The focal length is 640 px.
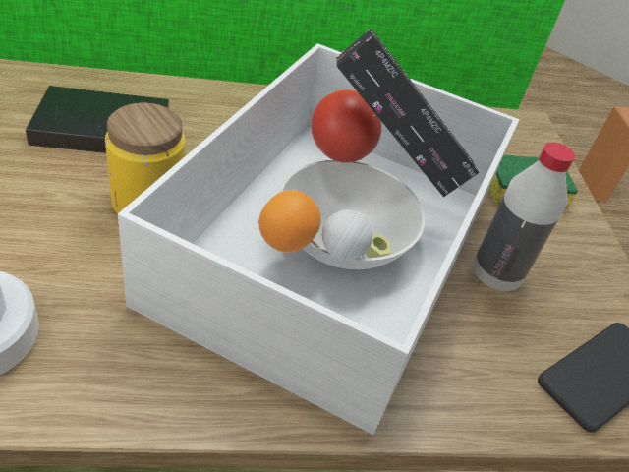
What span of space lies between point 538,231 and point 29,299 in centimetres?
48.2

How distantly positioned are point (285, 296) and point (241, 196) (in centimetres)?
27.4

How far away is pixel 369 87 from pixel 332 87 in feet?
0.59

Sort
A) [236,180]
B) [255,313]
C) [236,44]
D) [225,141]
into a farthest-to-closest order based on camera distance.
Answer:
[236,44], [236,180], [225,141], [255,313]

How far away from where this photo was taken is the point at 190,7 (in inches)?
37.34

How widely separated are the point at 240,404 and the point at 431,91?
16.71 inches

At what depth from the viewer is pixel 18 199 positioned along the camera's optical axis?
687 mm

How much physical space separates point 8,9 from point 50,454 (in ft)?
2.32

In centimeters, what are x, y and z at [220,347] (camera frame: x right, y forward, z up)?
(-8.5, 57.5, -10.1)

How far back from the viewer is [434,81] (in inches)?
41.79

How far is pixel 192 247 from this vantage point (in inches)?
20.06

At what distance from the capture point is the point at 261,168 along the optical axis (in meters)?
0.77

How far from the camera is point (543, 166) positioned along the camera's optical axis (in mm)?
606

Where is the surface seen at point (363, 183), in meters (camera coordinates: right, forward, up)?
(0.056, 0.737, 0.061)

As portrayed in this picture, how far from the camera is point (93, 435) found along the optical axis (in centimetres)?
51.1

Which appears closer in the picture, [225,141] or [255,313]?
[255,313]

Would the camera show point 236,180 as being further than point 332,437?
Yes

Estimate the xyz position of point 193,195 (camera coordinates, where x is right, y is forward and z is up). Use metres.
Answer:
(-0.120, 0.626, 0.040)

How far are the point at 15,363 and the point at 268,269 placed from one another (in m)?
0.25

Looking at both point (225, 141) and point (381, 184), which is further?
point (381, 184)

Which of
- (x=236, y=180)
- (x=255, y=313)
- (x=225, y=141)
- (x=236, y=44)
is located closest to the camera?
(x=255, y=313)

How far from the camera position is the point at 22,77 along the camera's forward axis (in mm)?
850

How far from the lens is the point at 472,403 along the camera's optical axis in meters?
0.59
